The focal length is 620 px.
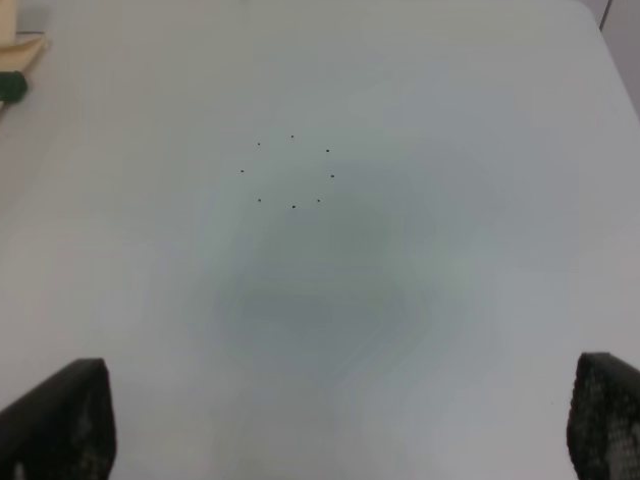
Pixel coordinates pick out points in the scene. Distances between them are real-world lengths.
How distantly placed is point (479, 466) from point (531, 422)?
0.047m

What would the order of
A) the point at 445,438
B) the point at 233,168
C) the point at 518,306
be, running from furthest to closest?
the point at 233,168
the point at 518,306
the point at 445,438

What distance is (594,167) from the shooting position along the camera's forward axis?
21.47 inches

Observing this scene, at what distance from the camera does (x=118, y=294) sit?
44.5cm

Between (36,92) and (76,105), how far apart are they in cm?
4.6

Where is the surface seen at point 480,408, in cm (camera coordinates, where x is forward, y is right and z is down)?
(39.7, 10.2, 10.7)

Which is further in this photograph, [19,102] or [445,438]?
[19,102]

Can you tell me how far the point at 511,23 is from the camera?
2.259ft

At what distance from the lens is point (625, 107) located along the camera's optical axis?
0.602 metres

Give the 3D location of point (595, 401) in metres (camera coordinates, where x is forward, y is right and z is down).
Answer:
(0.108, 0.048, 0.028)

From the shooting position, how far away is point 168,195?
509 mm

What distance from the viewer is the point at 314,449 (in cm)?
37.6

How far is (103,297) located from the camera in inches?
17.46

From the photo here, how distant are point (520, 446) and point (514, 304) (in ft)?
0.348

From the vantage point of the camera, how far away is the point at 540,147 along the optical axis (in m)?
0.560

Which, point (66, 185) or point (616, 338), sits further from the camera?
point (66, 185)

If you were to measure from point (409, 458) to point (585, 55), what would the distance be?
481mm

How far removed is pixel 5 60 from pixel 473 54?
1.521 ft

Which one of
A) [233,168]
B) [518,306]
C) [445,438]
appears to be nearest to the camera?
[445,438]

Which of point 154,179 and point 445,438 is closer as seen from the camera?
point 445,438

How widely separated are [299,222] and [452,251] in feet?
0.402

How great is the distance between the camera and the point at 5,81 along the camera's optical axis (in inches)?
22.62

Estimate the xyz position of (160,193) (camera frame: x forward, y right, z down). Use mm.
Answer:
(511, -131, -38)
